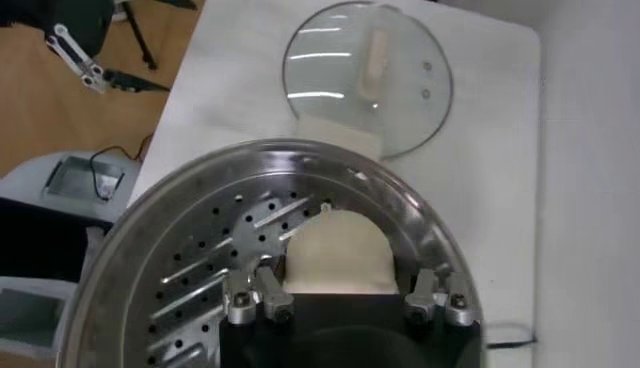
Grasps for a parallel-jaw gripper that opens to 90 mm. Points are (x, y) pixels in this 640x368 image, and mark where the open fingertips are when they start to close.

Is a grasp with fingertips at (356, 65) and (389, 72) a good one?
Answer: Yes

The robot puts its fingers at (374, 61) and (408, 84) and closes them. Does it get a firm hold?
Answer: No

